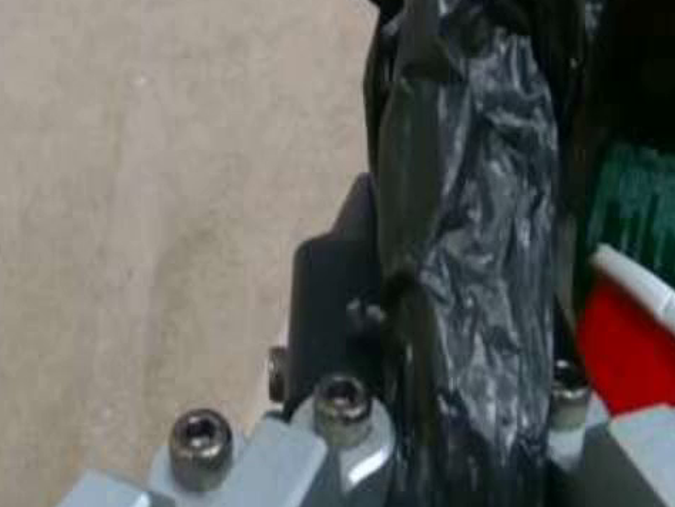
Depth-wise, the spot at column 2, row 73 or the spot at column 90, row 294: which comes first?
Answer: the spot at column 90, row 294
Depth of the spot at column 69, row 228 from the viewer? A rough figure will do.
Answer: 0.66 m
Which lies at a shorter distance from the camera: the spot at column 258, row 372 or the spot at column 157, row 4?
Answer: the spot at column 258, row 372
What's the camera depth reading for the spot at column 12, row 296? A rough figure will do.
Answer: 0.62 m
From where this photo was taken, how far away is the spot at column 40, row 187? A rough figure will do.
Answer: 0.69 m
